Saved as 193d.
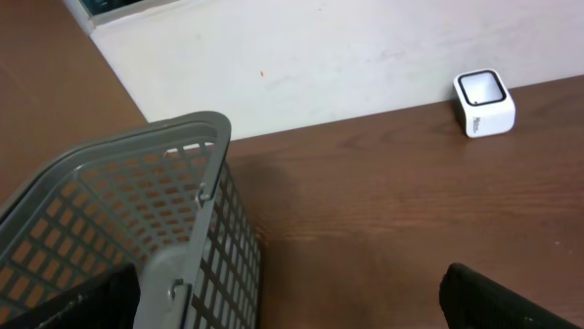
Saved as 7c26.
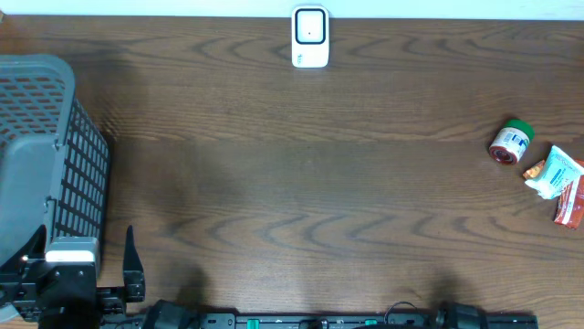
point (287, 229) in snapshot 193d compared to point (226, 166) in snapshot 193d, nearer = Point (226, 166) in snapshot 193d.
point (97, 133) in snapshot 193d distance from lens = 0.662 metres.
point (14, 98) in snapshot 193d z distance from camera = 0.511 metres.
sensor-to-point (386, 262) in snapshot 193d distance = 0.506 metres.
